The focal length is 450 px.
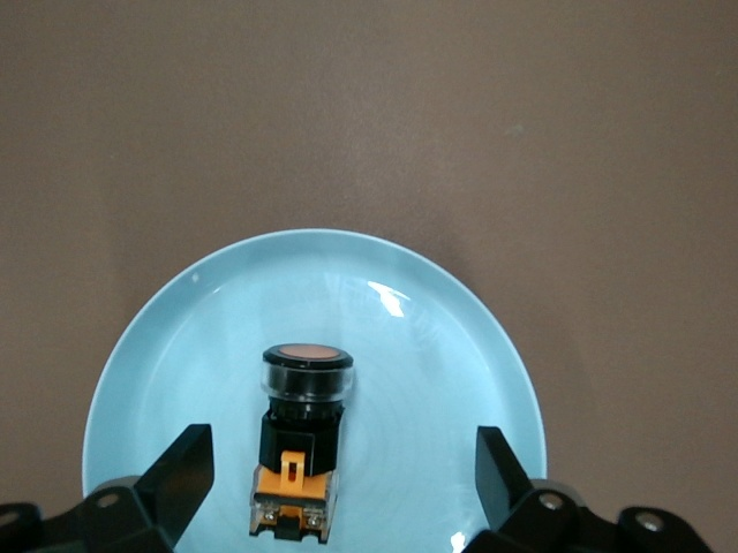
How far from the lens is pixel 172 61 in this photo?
0.712ft

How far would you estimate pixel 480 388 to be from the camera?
19.2 centimetres

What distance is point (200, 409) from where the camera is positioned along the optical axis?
7.73 inches

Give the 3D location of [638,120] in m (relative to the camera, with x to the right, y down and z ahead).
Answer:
(0.125, -0.076, 0.209)

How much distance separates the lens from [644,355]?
7.79 inches

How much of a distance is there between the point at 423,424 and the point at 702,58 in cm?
21.7

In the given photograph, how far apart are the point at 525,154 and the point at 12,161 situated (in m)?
0.24

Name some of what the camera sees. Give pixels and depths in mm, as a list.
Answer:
- orange switch (301,438): 160 mm
- pale blue plate (209,347): 198 mm

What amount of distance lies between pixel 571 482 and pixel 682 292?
0.324 ft

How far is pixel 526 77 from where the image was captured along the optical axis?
212 mm

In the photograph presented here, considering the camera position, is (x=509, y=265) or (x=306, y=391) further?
(x=509, y=265)

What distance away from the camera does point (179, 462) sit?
12.5 centimetres

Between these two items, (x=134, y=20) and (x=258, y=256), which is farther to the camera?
(x=134, y=20)

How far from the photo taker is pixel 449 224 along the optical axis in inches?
8.10

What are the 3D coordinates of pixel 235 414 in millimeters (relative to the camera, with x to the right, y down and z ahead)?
(-60, 58, 196)

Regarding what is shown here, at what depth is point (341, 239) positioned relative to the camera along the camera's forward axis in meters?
0.19

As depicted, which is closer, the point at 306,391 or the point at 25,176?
the point at 306,391

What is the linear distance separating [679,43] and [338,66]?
16.4 cm
